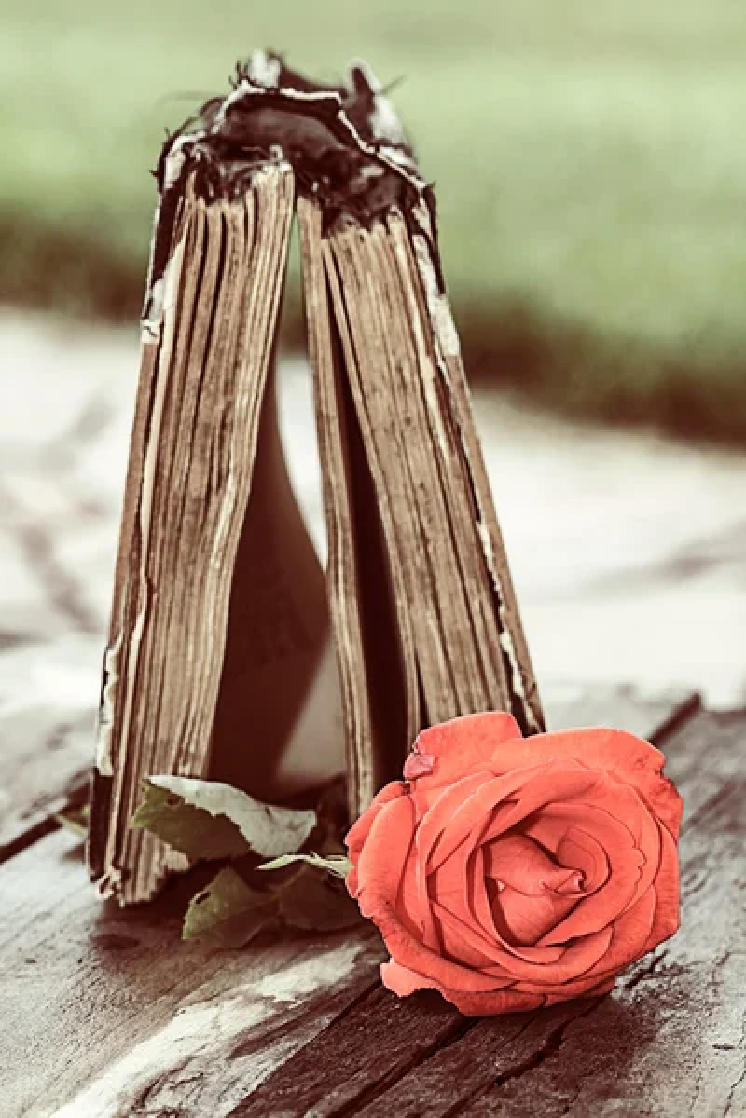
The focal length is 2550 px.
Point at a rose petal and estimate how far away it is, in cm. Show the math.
Position in the image: (603, 757)
Edges: (504, 742), (677, 792)
Size in the image = √((677 − 504)² + (792 − 742)²) = 180 px
Physical size ≈ 3.2 cm
Distance from the camera = focal length × physical size / size in the image = 2550 × 3.2 / 180 = 45.3 cm
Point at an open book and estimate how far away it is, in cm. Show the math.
Position in the image: (237, 500)
Edges: (275, 798), (319, 90)
Size in the image = √((319 − 275)² + (798 − 90)²) = 709 px
Physical size ≈ 13.9 cm
Distance from the camera = focal length × physical size / size in the image = 2550 × 13.9 / 709 = 50.0 cm
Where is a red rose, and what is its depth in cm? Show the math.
Position in the image: (519, 863)
Edges: (359, 900), (679, 822)
Size in the image = √((679 − 359)² + (900 − 822)²) = 329 px
Physical size ≈ 5.7 cm
Distance from the camera = focal length × physical size / size in the image = 2550 × 5.7 / 329 = 44.2 cm
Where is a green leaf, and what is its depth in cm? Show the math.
Position in the image: (219, 818)
Edges: (140, 805), (306, 835)
Size in the image = √((306 − 140)² + (835 − 805)²) = 169 px
Physical size ≈ 3.3 cm
Distance from the camera = focal length × physical size / size in the image = 2550 × 3.3 / 169 = 49.8 cm
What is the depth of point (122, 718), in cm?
49.9
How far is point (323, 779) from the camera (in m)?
0.548
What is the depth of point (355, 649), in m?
0.506
